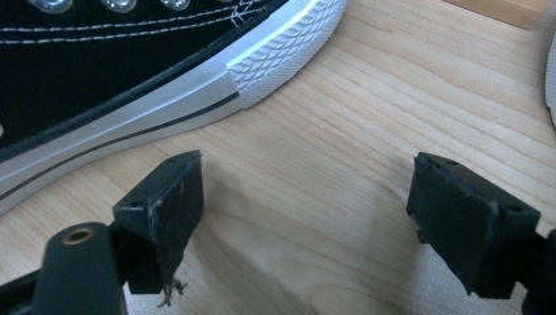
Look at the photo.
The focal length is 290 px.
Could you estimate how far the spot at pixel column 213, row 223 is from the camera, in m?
Roughly 0.102 metres.
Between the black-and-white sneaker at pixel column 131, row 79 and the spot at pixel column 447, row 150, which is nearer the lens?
I'd say the black-and-white sneaker at pixel column 131, row 79.
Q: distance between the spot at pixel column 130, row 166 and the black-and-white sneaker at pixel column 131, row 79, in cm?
The distance is about 4.0 centimetres.
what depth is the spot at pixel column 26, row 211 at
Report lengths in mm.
I'd estimate 104 millimetres.
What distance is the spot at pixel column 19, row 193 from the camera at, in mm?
The camera is 99 millimetres from the spot at pixel column 19, row 193.
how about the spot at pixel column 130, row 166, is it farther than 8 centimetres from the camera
Yes.
